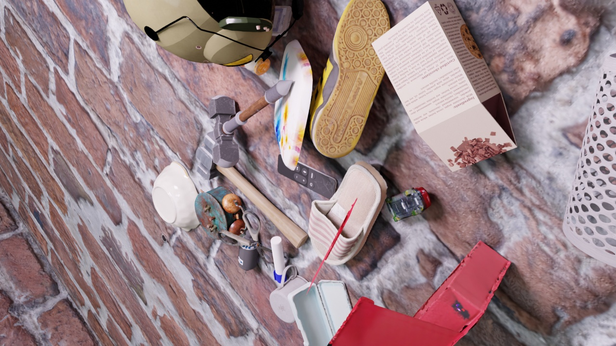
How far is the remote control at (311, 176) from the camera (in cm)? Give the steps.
Opposite edges: (277, 161), (335, 190)
True size across the line of sight ≈ 12.7 cm
Size in the image = √((335 − 277)² + (190 − 161)²) = 65 px
Focal length ≈ 440 px
Distance from the camera = focal length × true size ÷ size in the image = 440 × 12.7 ÷ 65 = 86.0 cm
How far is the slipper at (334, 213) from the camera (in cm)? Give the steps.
Opposite edges: (313, 248), (385, 181)
True size across the line of sight ≈ 17.6 cm
Size in the image = √((385 − 313)² + (248 − 181)²) = 98 px
Distance from the camera = focal length × true size ÷ size in the image = 440 × 17.6 ÷ 98 = 79.0 cm
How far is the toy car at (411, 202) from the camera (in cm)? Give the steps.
Opposite edges: (389, 211), (429, 195)
True size across the line of sight ≈ 6.8 cm
Size in the image = √((429 − 389)² + (211 − 195)²) = 43 px
Distance from the camera = focal length × true size ÷ size in the image = 440 × 6.8 ÷ 43 = 69.6 cm
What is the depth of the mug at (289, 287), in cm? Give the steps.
Opposite edges: (296, 267), (279, 318)
True size across the line of sight ≈ 11.7 cm
Size in the image = √((296 − 279)² + (318 − 267)²) = 54 px
Distance from the camera = focal length × true size ÷ size in the image = 440 × 11.7 ÷ 54 = 95.3 cm
